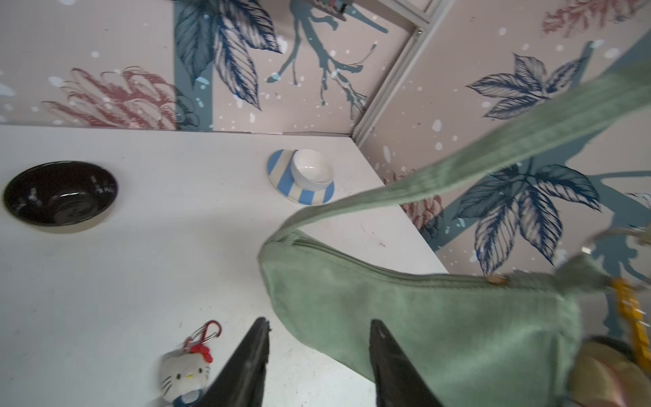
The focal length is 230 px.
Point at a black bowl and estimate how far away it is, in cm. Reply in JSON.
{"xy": [57, 194], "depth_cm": 34.9}
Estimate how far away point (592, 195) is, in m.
0.496
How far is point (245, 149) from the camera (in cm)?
63.2
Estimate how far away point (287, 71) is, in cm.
66.4
